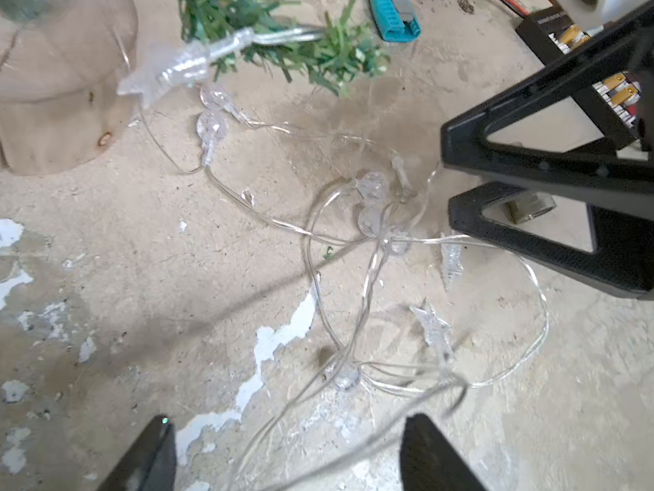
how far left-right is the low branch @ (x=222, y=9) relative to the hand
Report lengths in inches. 0.8 inches to the left.
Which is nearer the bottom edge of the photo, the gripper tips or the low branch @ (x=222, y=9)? The gripper tips.
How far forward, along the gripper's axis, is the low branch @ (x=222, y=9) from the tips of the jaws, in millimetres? Around 71 millimetres.
